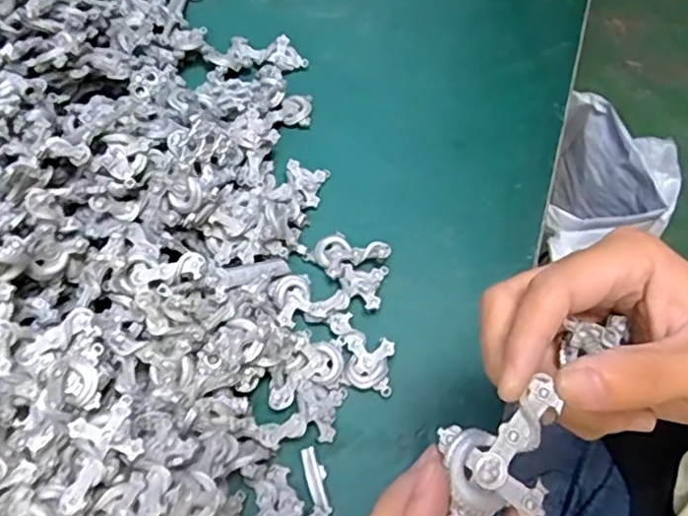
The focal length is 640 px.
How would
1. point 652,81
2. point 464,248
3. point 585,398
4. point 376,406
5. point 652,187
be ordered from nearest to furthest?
point 585,398 → point 376,406 → point 464,248 → point 652,187 → point 652,81

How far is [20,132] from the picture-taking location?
334mm

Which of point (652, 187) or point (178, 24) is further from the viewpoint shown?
point (652, 187)

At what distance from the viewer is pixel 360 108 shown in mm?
444

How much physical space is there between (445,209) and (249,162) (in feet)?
0.42

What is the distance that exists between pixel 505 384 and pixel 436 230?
22.3 cm

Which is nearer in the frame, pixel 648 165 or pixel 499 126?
pixel 499 126

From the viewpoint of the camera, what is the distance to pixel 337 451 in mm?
343

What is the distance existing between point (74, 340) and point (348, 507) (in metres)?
0.16

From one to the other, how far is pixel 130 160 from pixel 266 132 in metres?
0.09

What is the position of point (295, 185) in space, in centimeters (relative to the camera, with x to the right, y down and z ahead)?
(-3.0, -4.7, 40.4)

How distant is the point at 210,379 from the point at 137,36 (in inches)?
10.04

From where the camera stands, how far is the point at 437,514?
176 mm

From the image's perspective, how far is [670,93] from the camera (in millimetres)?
1343

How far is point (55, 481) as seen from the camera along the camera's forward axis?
30.2cm

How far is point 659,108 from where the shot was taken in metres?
1.35

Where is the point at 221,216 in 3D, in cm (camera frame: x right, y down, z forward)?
(-7.0, -2.4, 36.6)

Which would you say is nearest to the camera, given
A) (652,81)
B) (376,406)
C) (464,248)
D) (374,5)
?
(376,406)

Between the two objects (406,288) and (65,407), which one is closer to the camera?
(65,407)

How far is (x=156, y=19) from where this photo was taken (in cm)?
46.8

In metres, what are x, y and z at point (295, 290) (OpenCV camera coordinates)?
(-0.028, 0.019, 0.372)

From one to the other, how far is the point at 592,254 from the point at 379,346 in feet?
0.56

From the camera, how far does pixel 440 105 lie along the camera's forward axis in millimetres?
452
